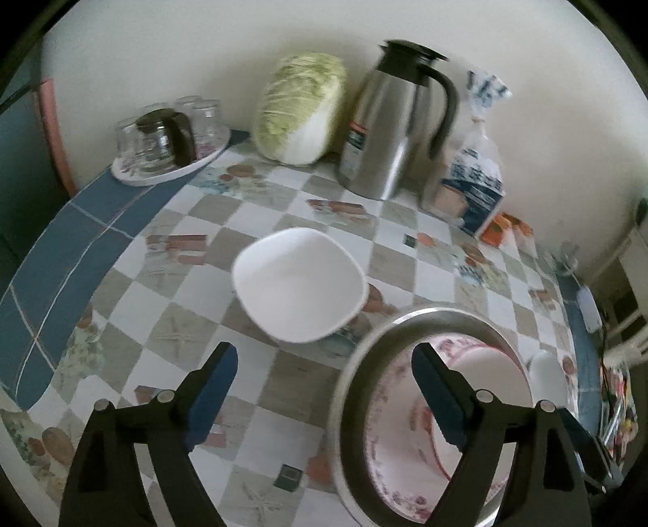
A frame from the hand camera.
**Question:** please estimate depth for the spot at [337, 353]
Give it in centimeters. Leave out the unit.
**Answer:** 24.1

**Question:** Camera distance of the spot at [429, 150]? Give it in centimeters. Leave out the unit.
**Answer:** 29.2

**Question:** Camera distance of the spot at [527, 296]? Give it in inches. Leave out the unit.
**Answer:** 13.5

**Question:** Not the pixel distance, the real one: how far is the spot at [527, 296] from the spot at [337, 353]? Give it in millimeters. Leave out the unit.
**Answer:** 380

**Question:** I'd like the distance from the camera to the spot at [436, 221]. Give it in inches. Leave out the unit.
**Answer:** 15.9

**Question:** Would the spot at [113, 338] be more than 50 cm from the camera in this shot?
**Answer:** No.

